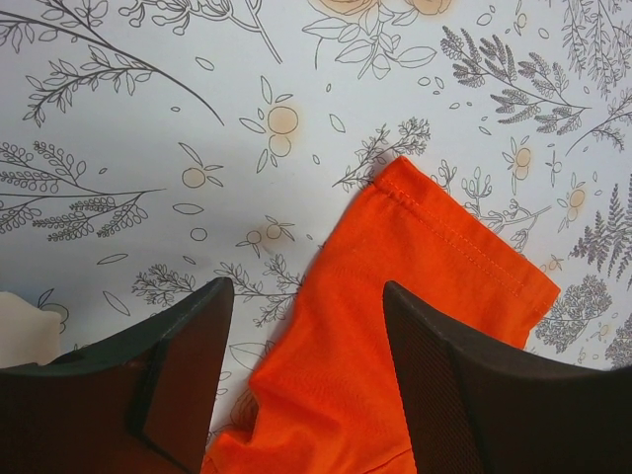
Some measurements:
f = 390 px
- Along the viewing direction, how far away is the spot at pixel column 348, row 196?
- 17.6 cm
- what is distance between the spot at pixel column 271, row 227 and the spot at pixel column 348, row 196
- 3.8 cm
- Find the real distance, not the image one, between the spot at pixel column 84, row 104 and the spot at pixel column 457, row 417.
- 14.3 cm
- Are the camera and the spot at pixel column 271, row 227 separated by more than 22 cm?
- Nope
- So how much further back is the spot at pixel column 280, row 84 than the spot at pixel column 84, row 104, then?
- 2.2 cm
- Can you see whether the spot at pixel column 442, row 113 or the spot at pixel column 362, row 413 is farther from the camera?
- The spot at pixel column 362, row 413
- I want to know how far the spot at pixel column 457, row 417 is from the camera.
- 7.4 cm
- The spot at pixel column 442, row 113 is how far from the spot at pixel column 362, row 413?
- 16.1 cm
